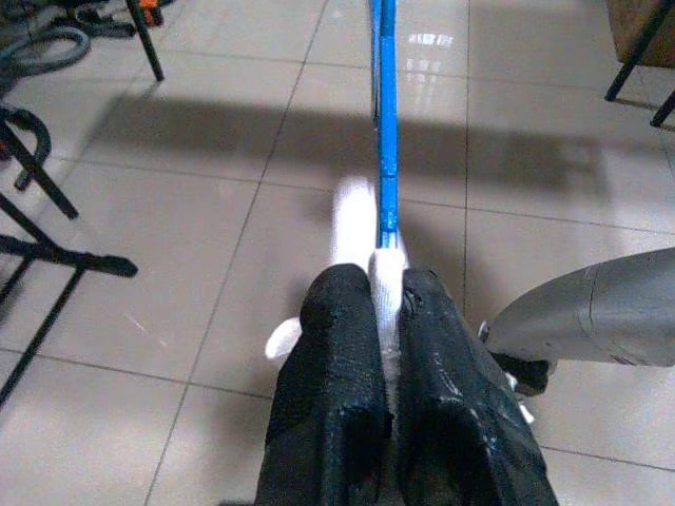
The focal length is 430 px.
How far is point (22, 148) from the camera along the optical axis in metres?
0.846

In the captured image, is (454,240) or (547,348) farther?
(454,240)

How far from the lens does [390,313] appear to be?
3.11 inches

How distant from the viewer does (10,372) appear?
889 millimetres

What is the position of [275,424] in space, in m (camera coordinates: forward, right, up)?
(0.063, -0.010, -0.025)

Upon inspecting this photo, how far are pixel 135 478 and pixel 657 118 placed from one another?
164.0 centimetres

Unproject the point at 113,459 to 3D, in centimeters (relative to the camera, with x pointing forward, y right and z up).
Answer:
(81.6, -43.9, -39.0)

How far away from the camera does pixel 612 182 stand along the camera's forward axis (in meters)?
1.160

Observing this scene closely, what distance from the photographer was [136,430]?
2.765 feet

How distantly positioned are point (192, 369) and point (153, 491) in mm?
231

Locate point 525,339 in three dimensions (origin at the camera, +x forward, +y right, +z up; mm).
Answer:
(511, 220, -101)

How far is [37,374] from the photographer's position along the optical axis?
0.898 m

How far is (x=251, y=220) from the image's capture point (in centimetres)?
110.4

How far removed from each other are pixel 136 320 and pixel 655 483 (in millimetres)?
1101

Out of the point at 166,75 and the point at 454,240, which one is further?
the point at 166,75

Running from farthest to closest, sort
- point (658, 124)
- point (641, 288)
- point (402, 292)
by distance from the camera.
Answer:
1. point (658, 124)
2. point (641, 288)
3. point (402, 292)

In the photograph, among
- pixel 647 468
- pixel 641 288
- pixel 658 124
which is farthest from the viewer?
pixel 658 124

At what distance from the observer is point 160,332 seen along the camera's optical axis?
950mm

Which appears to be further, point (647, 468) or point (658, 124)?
point (658, 124)

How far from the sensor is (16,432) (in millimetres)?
841

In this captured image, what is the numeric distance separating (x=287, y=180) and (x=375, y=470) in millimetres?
1149

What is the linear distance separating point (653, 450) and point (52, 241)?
1346 mm

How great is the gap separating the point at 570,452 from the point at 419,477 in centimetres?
94.7
